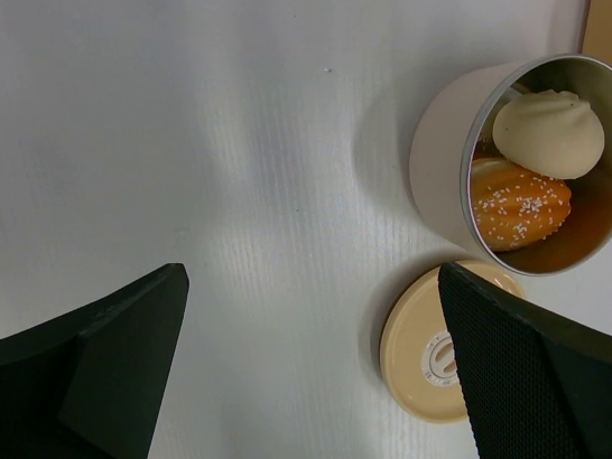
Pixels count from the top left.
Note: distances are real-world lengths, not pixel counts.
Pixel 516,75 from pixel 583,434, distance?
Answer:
About 18.1 cm.
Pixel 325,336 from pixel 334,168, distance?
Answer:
About 10.7 cm.
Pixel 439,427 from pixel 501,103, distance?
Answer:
About 23.3 cm.
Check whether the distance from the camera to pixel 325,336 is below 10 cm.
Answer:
No.
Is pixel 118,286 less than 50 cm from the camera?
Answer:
Yes.
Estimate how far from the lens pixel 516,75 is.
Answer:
About 20.6 cm.
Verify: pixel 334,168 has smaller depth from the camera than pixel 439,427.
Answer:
Yes.
